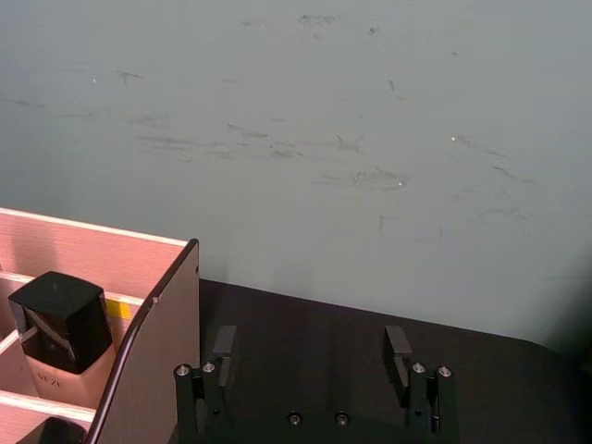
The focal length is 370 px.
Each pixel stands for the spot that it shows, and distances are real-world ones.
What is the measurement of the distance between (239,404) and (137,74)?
317 mm

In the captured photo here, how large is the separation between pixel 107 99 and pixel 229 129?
0.130 meters

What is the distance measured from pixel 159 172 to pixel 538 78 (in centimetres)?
36.9

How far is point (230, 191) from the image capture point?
0.392 m

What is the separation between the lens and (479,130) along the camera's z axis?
32.7 cm

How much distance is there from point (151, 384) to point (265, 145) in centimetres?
23.5

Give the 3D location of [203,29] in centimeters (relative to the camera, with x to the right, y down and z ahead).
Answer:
(-8.0, -17.3, 32.3)

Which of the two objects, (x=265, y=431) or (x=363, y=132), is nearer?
(x=265, y=431)

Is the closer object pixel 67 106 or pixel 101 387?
pixel 101 387

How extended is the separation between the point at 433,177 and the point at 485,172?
47 mm

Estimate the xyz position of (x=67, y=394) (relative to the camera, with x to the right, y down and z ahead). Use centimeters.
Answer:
(-12.4, 9.5, 19.8)

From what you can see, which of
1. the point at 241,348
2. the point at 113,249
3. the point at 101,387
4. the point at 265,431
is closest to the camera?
the point at 265,431

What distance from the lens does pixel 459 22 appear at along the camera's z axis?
0.957 feet

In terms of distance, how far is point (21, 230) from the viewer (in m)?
0.272

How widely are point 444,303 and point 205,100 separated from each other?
339mm

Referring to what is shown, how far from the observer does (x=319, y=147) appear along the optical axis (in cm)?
35.6

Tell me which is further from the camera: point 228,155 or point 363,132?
point 228,155

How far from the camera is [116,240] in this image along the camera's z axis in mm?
263

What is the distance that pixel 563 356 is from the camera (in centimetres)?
38.6

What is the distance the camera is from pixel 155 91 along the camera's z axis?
35.5cm

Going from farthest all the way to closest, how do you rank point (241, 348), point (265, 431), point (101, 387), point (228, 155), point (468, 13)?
point (228, 155)
point (241, 348)
point (468, 13)
point (101, 387)
point (265, 431)

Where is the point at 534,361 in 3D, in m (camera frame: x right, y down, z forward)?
(0.251, 0.145, 0.375)

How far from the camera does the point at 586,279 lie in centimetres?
37.5
